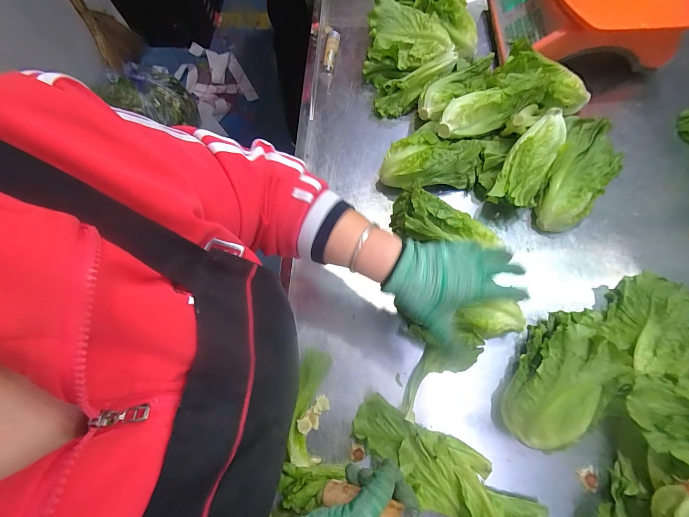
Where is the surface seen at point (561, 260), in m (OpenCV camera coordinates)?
(0.349, 0.003, 0.510)

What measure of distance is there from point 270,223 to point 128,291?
167 mm

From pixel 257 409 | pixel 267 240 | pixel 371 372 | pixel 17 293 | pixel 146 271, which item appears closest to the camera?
pixel 17 293

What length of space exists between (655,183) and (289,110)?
1.47 metres

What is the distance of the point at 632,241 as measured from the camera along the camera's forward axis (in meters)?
0.52

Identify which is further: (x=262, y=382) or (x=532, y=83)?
(x=532, y=83)

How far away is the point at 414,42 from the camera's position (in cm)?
58.4

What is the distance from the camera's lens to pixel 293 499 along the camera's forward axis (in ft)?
1.28

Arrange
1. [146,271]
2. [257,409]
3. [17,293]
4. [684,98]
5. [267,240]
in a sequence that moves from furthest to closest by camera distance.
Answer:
[684,98]
[267,240]
[257,409]
[146,271]
[17,293]

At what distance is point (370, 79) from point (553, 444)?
2.203ft

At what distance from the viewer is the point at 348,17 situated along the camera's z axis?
2.316 ft

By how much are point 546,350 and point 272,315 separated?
355 mm

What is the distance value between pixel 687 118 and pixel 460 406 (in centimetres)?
71.3

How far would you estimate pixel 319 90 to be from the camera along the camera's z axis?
63.7 centimetres

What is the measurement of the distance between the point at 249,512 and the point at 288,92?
5.322 feet

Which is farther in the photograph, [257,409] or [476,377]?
[476,377]

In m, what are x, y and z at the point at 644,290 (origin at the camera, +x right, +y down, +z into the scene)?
(0.425, 0.046, 0.448)

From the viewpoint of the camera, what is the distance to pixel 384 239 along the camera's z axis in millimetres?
343

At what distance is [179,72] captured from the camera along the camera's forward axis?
176.7 cm

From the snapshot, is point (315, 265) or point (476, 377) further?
point (476, 377)

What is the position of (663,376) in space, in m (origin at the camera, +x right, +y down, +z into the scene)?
(0.393, 0.145, 0.389)

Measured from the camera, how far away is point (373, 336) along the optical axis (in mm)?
638

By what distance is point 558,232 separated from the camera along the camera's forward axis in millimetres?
517
